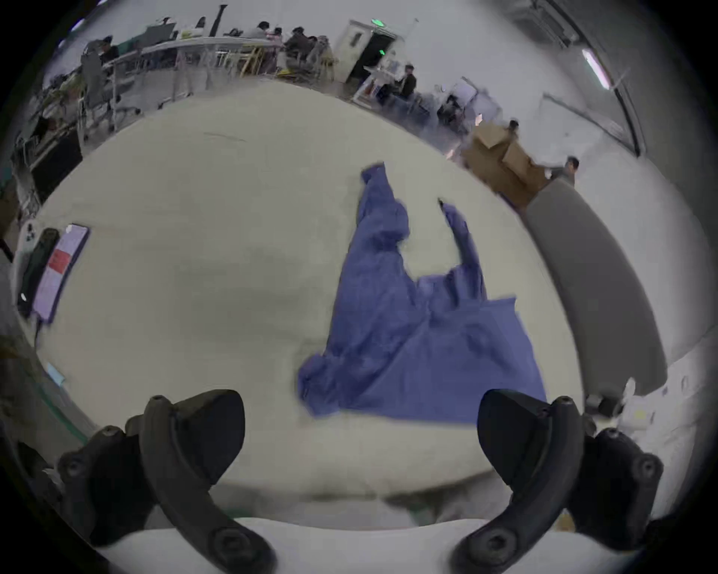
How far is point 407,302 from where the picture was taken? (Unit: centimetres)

Close to 32.7 centimetres.

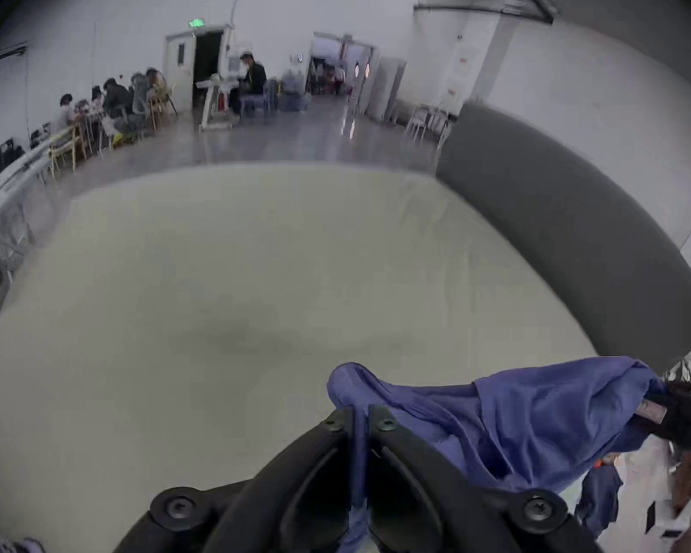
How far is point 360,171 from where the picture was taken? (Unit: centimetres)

Close to 110.1 centimetres.

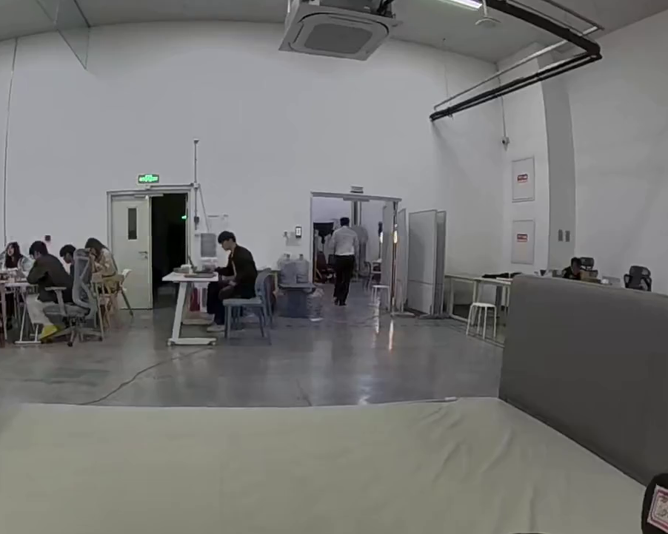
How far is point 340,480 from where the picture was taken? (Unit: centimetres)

Close to 97.1 centimetres.

